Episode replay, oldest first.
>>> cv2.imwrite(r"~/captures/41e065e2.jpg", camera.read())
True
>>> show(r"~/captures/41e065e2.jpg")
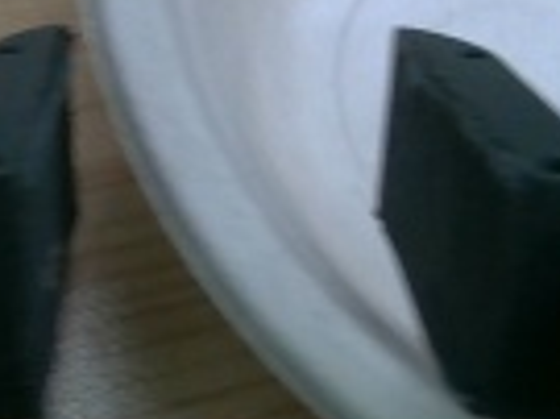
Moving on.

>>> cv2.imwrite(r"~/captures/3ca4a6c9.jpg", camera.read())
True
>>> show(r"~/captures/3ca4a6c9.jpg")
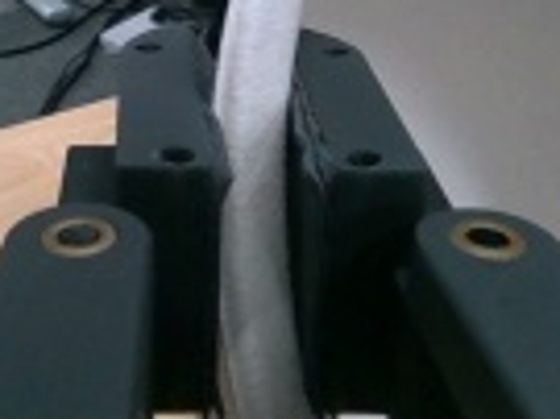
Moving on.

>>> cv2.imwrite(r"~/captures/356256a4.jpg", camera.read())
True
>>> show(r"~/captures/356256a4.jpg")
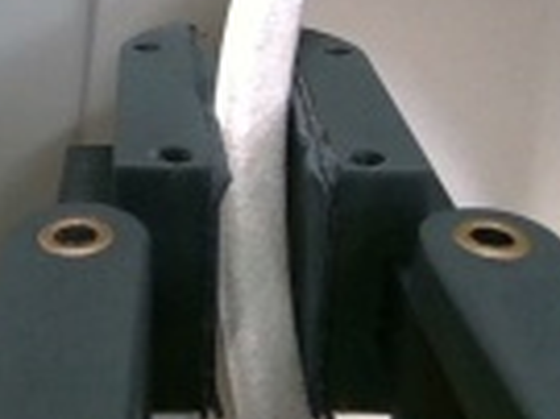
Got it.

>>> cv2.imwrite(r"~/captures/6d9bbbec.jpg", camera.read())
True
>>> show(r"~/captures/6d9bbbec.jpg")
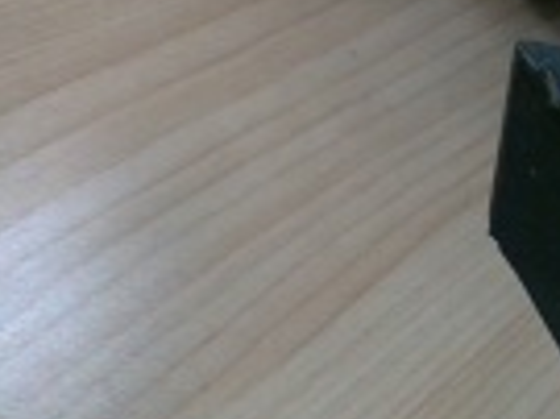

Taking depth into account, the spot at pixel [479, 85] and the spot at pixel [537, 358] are 0.078m apart.
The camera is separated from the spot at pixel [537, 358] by 0.213m.
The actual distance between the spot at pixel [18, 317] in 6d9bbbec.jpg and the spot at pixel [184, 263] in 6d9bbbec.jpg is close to 0.037m.
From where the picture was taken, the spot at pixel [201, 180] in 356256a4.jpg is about 0.082m away.
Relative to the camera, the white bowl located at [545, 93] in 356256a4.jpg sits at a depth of 0.205m.
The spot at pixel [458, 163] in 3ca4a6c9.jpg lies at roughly 0.209m from the camera.
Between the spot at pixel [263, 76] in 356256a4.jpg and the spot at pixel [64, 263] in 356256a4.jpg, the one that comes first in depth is the spot at pixel [64, 263] in 356256a4.jpg.
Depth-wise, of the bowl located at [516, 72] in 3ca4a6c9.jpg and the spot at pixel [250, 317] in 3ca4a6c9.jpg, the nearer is the spot at pixel [250, 317] in 3ca4a6c9.jpg.
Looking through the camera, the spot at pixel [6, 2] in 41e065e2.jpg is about 0.128m away.
